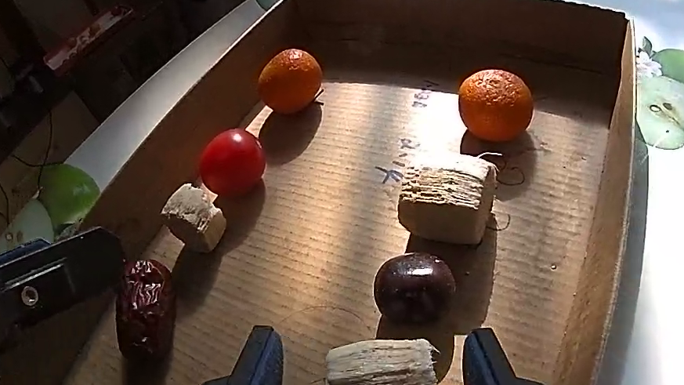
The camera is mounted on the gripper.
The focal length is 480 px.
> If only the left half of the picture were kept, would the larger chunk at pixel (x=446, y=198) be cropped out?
Yes
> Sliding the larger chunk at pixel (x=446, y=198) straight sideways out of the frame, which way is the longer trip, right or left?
Left
